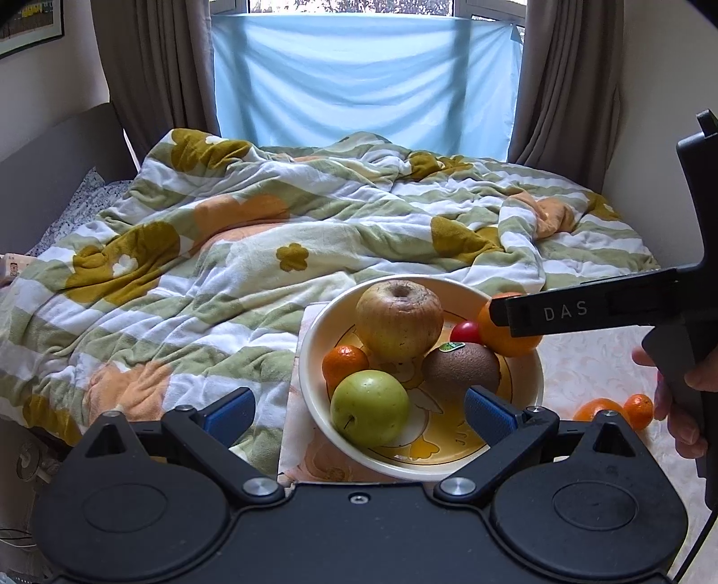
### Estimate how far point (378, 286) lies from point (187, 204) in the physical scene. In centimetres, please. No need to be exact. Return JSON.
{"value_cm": 73}

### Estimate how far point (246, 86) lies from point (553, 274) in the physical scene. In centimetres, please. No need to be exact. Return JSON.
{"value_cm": 134}

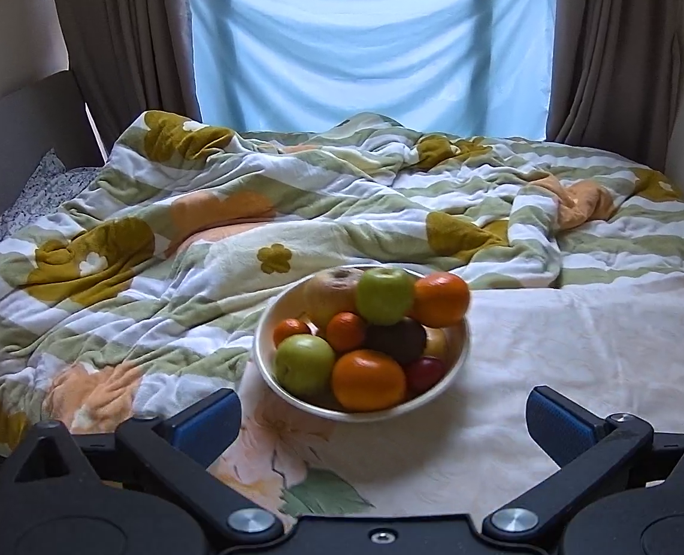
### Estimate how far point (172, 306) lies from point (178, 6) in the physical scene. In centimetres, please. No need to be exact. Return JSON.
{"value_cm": 101}

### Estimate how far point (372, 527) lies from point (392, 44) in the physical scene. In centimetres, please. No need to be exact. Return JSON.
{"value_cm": 158}

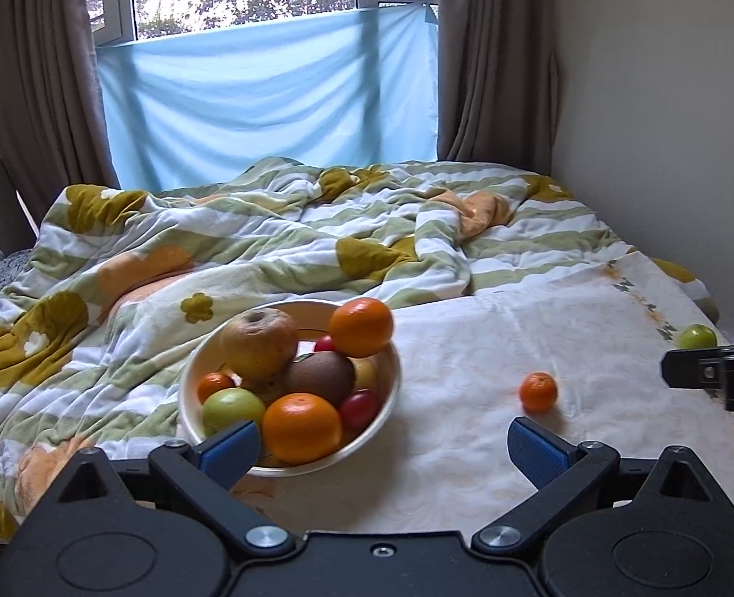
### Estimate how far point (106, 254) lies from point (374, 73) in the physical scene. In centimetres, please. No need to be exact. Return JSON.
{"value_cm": 112}

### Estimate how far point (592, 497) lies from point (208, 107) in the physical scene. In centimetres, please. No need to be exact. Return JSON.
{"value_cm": 156}

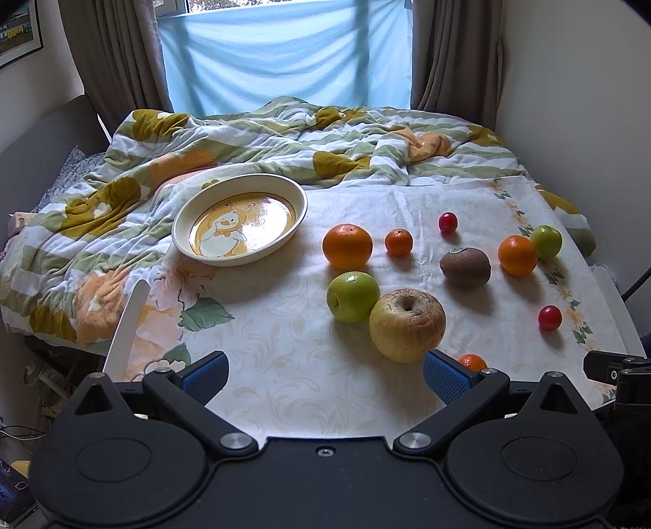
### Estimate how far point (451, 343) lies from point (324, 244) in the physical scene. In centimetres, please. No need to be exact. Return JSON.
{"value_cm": 18}

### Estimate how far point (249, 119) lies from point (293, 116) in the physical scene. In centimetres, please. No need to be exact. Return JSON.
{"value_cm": 18}

